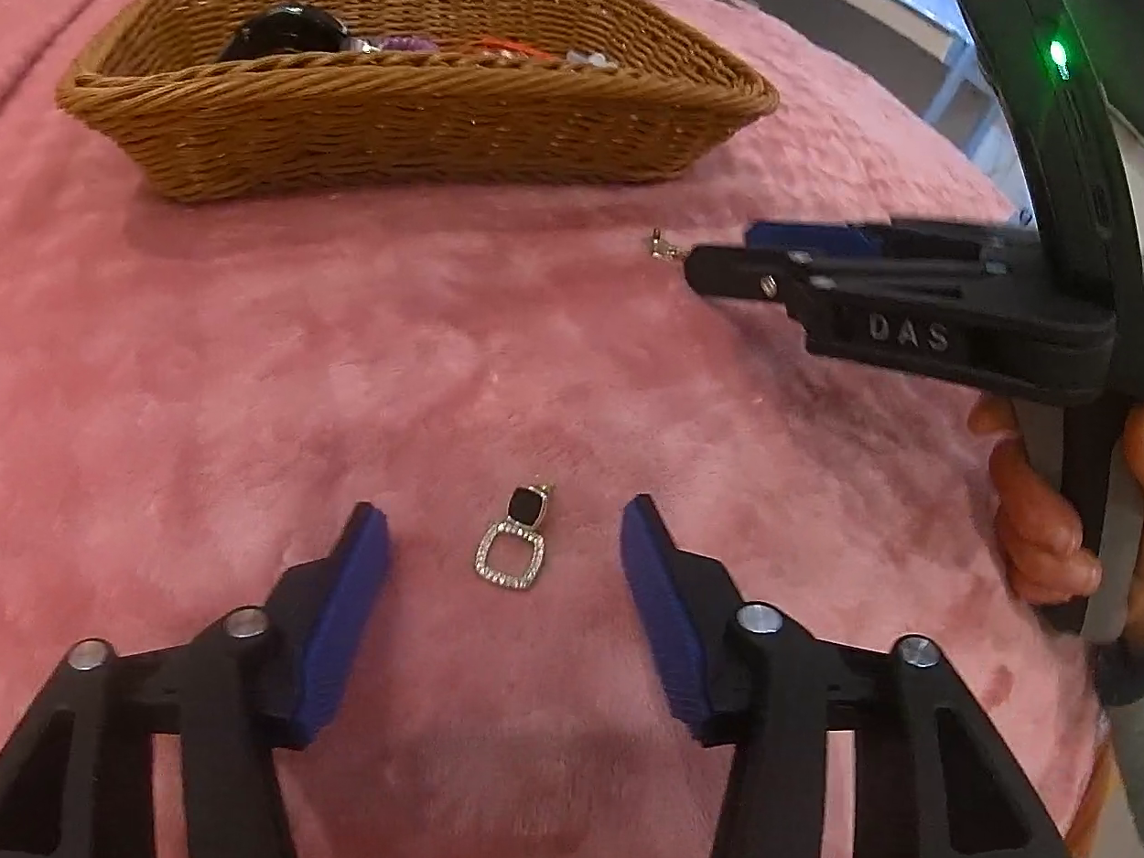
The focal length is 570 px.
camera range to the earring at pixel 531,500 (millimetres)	130
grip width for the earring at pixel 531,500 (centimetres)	1.3
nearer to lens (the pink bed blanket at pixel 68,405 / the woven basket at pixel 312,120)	pink bed blanket
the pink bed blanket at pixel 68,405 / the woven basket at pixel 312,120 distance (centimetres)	11.3
